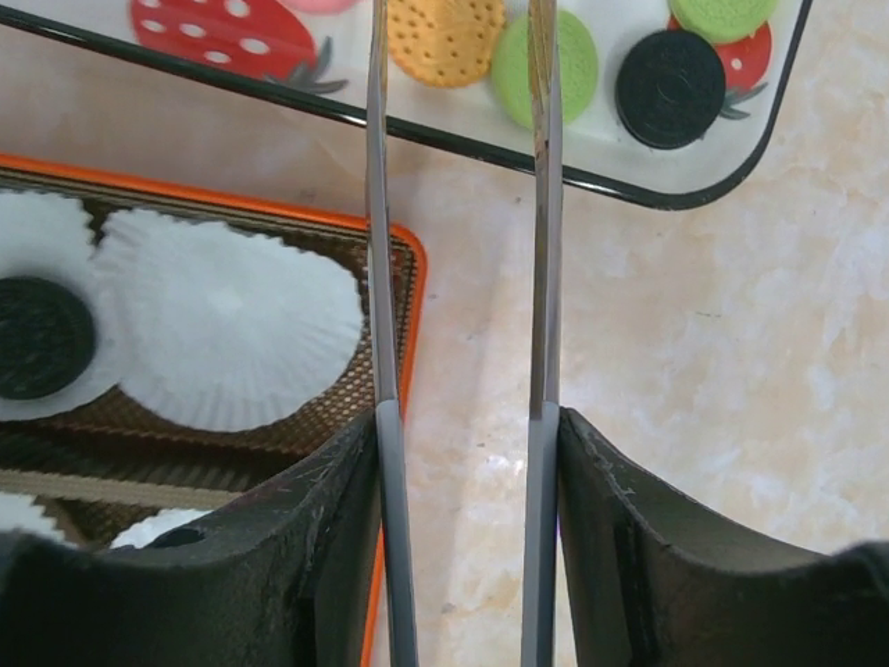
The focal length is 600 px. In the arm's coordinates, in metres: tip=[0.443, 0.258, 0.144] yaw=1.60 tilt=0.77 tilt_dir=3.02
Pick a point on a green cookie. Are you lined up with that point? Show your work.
Green cookie: at (575, 42)
Going straight down, the gripper lands at: (437, 355)
Error right in the picture ≈ 0.055 m
Error up in the picture ≈ 0.128 m
Picture right, in the arm's axes = (cos(yaw), sin(yaw)) = (cos(1.60), sin(1.60)) = (-0.029, 1.000)
Picture up, in the arm's axes = (-sin(yaw), cos(yaw)) = (-1.000, -0.029)
Move = error right × picture right + error up × picture up = 0.055 × (-0.029, 1.000) + 0.128 × (-1.000, -0.029) = (-0.130, 0.051) m
Goal = tip + move = (0.443, 0.258) + (-0.130, 0.051) = (0.313, 0.309) m
Length of the move = √((-0.130)² + 0.051²) = 0.140 m
Lined up (within 0.02 m)? 0.140 ≥ 0.02, so no
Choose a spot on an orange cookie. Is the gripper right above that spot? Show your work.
Orange cookie: at (445, 31)
Going straight down, the gripper lands at: (437, 355)
Error right in the picture ≈ 0.002 m
Error up in the picture ≈ 0.128 m
Picture right, in the arm's axes = (cos(yaw), sin(yaw)) = (cos(1.60), sin(1.60)) = (-0.029, 1.000)
Picture up, in the arm's axes = (-sin(yaw), cos(yaw)) = (-1.000, -0.029)
Move = error right × picture right + error up × picture up = 0.002 × (-0.029, 1.000) + 0.128 × (-1.000, -0.029) = (-0.128, -0.002) m
Goal = tip + move = (0.443, 0.258) + (-0.128, -0.002) = (0.315, 0.256) m
Length of the move = √((-0.128)² + (-0.002)²) = 0.128 m
Lined up (within 0.02 m)? 0.128 ≥ 0.02, so no
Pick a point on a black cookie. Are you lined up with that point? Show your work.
Black cookie: at (670, 89)
Going straight down, the gripper lands at: (437, 355)
Error right in the picture ≈ 0.094 m
Error up in the picture ≈ 0.111 m
Picture right, in the arm's axes = (cos(yaw), sin(yaw)) = (cos(1.60), sin(1.60)) = (-0.029, 1.000)
Picture up, in the arm's axes = (-sin(yaw), cos(yaw)) = (-1.000, -0.029)
Move = error right × picture right + error up × picture up = 0.094 × (-0.029, 1.000) + 0.111 × (-1.000, -0.029) = (-0.114, 0.091) m
Goal = tip + move = (0.443, 0.258) + (-0.114, 0.091) = (0.329, 0.349) m
Length of the move = √((-0.114)² + 0.091²) = 0.146 m
Lined up (within 0.02 m)? 0.146 ≥ 0.02, so no
